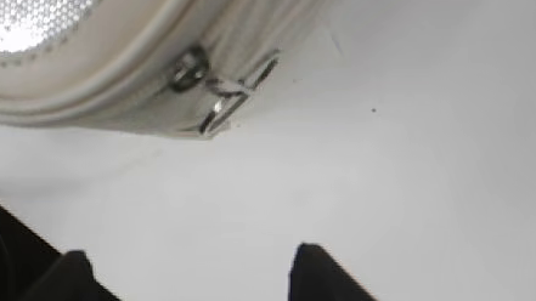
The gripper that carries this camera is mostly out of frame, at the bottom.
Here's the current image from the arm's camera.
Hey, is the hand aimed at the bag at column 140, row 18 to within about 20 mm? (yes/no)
No
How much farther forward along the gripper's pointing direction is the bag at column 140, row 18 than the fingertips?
Approximately 1.4 cm.
